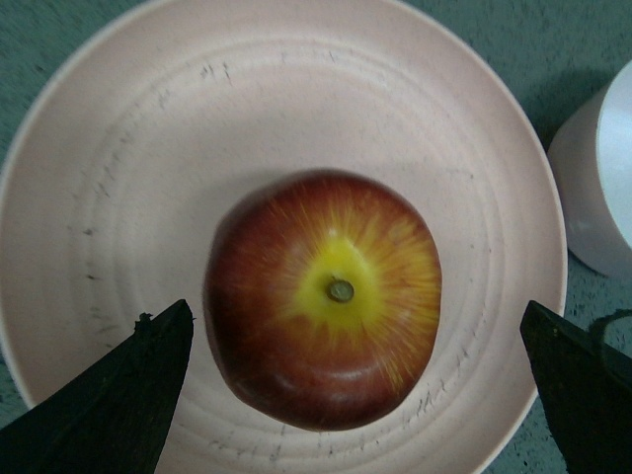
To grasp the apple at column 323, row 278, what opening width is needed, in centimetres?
Something like 6.4 cm.
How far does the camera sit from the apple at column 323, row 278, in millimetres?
104 mm from the camera.
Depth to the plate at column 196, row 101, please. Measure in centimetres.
About 17.2 cm.
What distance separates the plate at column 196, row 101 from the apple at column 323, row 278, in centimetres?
Close to 11.3 cm.
